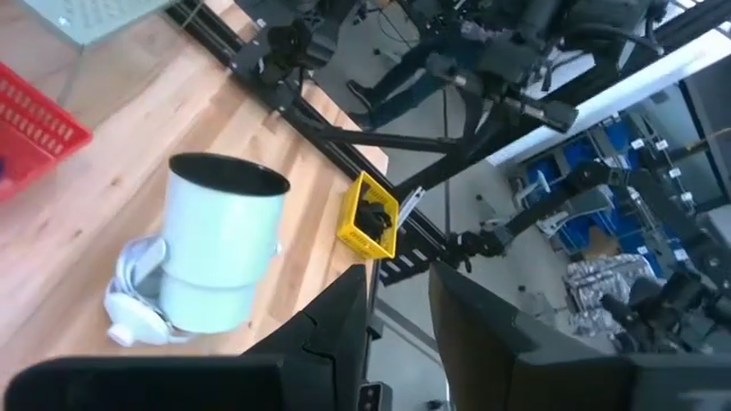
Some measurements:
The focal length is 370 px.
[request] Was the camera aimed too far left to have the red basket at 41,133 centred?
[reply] no
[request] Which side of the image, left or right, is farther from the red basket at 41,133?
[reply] right
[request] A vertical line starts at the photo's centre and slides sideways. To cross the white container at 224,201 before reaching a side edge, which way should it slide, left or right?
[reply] left
